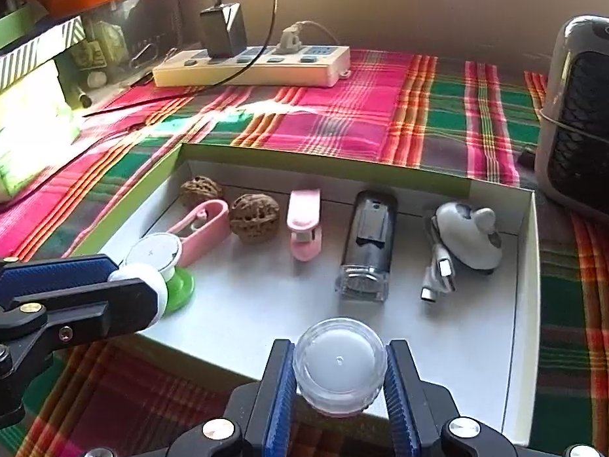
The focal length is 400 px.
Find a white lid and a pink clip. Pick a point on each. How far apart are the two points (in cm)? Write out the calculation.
White lid: pixel (340, 359), depth ≈ 11.2 cm
Pink clip: pixel (304, 209), depth ≈ 22.5 cm
Gap in the image plane ≈ 5.7 cm
Depth gap = 22.5 − 11.2 = 11.3 cm
Straight-line distance = √(gap in the image plane² + depth gap²) = √(5.7² + 11.3²) = 12.7 cm
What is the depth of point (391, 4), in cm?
49.8
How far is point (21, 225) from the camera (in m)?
0.285
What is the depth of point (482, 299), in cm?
20.2
